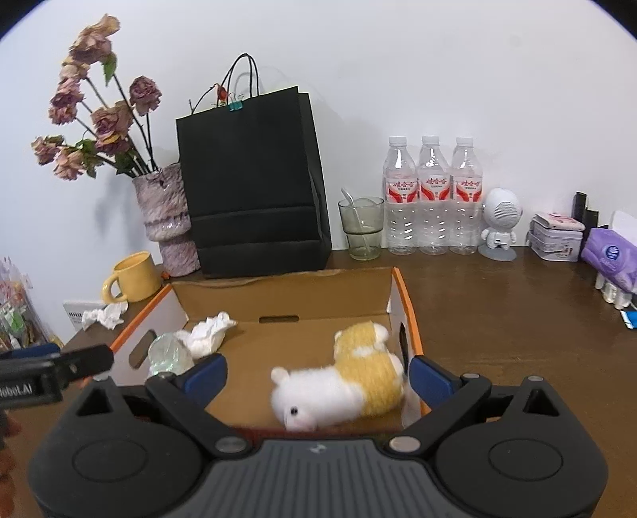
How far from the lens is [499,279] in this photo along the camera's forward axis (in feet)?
1.449

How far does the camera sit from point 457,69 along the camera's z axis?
399mm

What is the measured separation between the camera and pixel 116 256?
76.8 centimetres

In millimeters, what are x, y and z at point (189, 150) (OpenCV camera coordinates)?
(-241, -251, 467)

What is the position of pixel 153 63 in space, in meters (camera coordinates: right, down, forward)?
(-0.393, -0.526, 0.461)

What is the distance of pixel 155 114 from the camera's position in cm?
53.3

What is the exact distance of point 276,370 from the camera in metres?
0.261

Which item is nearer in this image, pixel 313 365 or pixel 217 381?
pixel 217 381

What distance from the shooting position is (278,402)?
0.245 meters

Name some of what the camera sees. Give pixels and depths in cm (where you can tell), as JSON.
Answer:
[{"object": "clear iridescent plastic bag", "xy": [169, 354]}, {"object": "white crumpled tissue", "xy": [208, 332], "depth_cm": 35.7}]

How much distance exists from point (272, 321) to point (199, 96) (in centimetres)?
50.7

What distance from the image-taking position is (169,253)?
0.586m

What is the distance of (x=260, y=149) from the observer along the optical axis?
449 mm

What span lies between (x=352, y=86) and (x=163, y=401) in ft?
1.881

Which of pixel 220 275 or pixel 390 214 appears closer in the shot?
pixel 390 214

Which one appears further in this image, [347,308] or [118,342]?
[347,308]

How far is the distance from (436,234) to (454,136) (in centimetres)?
19.9

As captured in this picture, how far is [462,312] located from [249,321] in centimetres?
30.7
